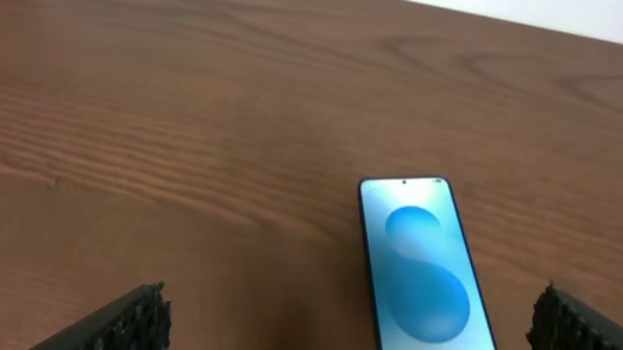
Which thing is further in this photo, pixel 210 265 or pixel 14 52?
pixel 14 52

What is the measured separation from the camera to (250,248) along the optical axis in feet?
1.083

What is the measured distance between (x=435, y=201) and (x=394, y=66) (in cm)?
17.6

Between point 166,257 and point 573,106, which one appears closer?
point 166,257

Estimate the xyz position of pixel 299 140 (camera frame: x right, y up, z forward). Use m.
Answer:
(-0.009, 0.030, 0.394)

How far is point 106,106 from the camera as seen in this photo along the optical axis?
16.14 inches

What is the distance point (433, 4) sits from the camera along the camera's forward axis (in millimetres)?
535

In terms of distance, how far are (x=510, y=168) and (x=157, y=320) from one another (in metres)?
0.355

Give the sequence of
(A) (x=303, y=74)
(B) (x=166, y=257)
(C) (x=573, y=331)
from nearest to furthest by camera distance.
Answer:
(C) (x=573, y=331) → (B) (x=166, y=257) → (A) (x=303, y=74)

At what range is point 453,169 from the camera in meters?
0.381

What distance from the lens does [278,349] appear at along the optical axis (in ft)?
0.945

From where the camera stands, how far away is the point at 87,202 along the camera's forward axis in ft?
1.145

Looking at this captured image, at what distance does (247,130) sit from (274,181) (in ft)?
0.199

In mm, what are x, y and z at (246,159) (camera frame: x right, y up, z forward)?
(-52, 13, 379)

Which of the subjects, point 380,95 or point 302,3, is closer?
point 380,95

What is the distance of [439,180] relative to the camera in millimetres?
360

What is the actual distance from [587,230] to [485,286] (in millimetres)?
108

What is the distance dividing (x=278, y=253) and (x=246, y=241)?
25 millimetres

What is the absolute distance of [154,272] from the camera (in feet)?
1.041

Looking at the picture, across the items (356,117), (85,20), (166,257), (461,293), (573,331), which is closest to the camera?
(573,331)

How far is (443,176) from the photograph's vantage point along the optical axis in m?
0.376

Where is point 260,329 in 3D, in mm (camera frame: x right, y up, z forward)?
(-31, -98, 296)

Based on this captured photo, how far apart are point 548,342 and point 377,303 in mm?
216
